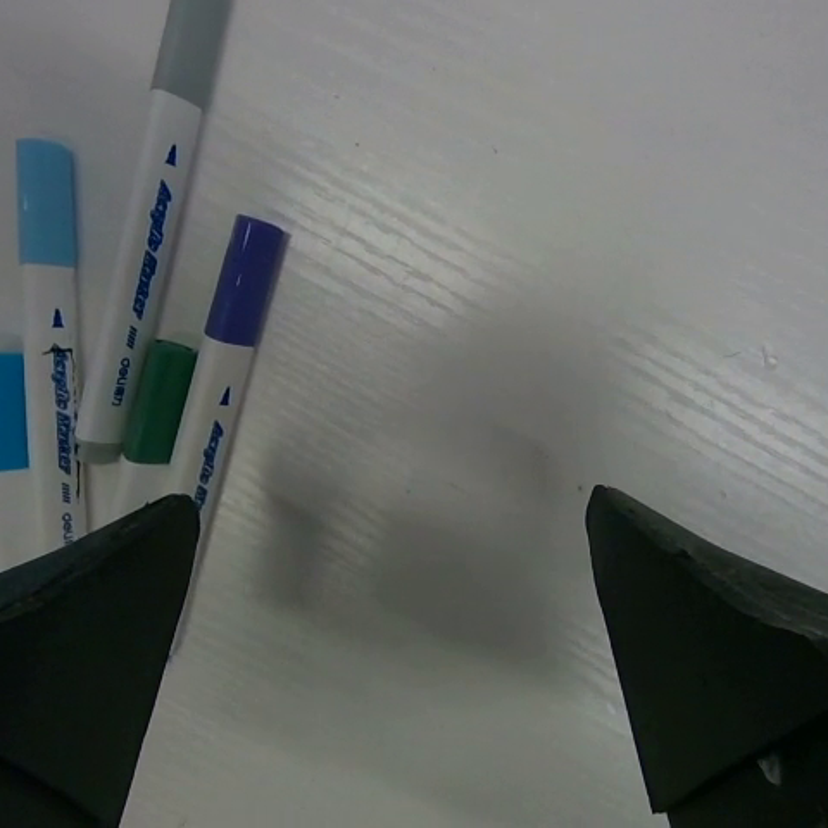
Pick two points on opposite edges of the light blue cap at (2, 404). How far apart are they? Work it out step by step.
Physical span ≈ 3.0 cm
Edge pixels: (0, 352), (5, 469)
Span in the image = √((5 − 0)² + (469 − 352)²) = 117 px
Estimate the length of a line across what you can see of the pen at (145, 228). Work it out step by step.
Physical span ≈ 1.2 cm
Edge pixels: (124, 224), (176, 235)
Span in the image = √((176 − 124)² + (235 − 224)²) = 53 px
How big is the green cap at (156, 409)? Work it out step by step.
Physical span ≈ 3.0 cm
Edge pixels: (143, 463), (174, 344)
Span in the image = √((174 − 143)² + (463 − 344)²) = 123 px
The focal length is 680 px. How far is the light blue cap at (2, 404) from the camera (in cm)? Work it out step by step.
Distance = focal length × physical span / span in the image = 680 × 3.0 / 117 = 17.4 cm
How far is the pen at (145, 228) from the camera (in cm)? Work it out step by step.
Distance = focal length × physical span / span in the image = 680 × 1.2 / 53 = 15.4 cm
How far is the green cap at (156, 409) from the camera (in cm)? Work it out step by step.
Distance = focal length × physical span / span in the image = 680 × 3.0 / 123 = 16.6 cm
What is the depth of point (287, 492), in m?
0.175
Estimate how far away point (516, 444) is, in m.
0.168
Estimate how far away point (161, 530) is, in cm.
12.9
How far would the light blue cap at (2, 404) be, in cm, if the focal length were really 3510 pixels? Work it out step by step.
Distance = focal length × physical span / span in the image = 3510 × 3.0 / 117 = 90.0 cm
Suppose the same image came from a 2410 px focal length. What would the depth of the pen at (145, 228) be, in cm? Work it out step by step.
Distance = focal length × physical span / span in the image = 2410 × 1.2 / 53 = 54.6 cm
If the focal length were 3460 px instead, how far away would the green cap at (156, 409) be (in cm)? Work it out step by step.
Distance = focal length × physical span / span in the image = 3460 × 3.0 / 123 = 84.4 cm
